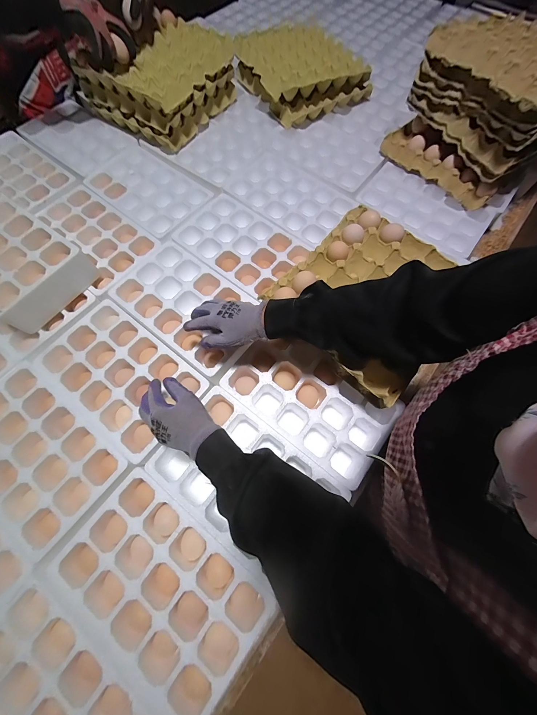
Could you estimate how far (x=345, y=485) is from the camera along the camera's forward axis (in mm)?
436

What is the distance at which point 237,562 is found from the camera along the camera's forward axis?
0.40 m

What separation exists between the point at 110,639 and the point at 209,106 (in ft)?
3.85

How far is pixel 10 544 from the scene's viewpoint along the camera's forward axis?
16.14 inches

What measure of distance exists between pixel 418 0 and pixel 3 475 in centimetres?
217.3

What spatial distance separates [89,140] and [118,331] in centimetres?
62.8

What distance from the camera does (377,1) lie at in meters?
1.15

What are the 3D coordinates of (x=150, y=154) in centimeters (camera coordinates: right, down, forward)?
(-32.3, -55.6, 73.2)

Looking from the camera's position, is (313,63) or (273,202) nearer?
(273,202)

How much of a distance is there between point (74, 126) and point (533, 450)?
3.913 feet

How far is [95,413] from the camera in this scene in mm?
472

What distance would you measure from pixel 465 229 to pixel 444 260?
23.7 cm

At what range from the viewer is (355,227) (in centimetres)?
50.6

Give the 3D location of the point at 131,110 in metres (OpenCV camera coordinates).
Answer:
(-0.355, -0.642, 0.694)

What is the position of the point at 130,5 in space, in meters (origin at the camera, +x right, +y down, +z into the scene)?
(-0.324, -0.825, 0.627)

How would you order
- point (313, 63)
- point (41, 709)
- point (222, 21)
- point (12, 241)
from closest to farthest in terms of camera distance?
1. point (41, 709)
2. point (12, 241)
3. point (313, 63)
4. point (222, 21)

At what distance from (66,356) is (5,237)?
0.866ft

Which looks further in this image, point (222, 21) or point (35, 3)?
point (222, 21)

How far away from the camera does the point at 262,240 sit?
2.012 feet

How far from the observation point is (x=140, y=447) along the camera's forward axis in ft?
1.54

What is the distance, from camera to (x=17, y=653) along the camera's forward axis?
365mm

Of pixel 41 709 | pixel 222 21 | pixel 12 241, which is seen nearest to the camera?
pixel 41 709

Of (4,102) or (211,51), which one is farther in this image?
(4,102)
